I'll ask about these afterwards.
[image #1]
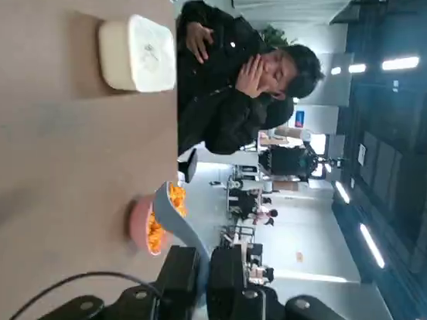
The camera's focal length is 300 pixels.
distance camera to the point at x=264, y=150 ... 2.43 meters
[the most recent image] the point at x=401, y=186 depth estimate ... 5.26 meters
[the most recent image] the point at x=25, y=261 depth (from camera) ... 0.36 meters
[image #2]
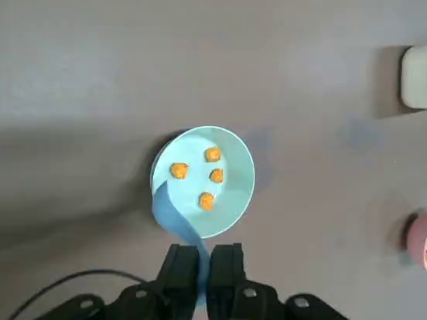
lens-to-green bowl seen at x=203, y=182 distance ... 0.36 meters
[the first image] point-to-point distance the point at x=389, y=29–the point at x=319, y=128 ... 2.53 meters
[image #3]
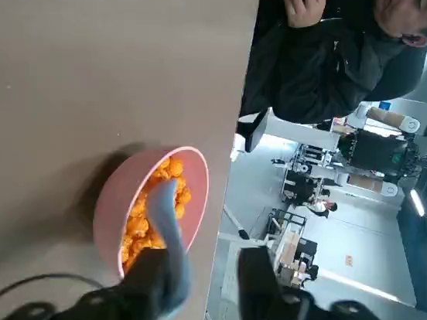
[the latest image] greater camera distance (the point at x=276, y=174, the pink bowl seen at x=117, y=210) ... The point at x=276, y=174
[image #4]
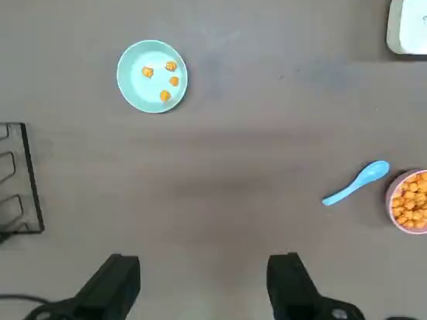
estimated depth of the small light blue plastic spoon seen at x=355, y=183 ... 0.60 meters
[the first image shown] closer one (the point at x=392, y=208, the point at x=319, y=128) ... The point at x=392, y=208
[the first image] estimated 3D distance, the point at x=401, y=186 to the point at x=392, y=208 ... 0.54 meters
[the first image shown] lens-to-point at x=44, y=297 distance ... 0.40 meters
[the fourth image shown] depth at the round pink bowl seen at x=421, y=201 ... 0.58 meters
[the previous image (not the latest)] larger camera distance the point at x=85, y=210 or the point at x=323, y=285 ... The point at x=323, y=285
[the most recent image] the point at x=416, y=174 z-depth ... 0.55 meters
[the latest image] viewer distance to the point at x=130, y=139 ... 0.59 meters
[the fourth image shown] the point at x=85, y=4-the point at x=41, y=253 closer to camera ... The point at x=85, y=4
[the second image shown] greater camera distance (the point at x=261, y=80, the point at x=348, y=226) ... The point at x=348, y=226
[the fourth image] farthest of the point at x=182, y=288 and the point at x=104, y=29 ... The point at x=182, y=288
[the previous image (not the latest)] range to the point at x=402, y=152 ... 1.74 meters
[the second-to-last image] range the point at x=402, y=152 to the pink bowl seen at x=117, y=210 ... 1.94 meters
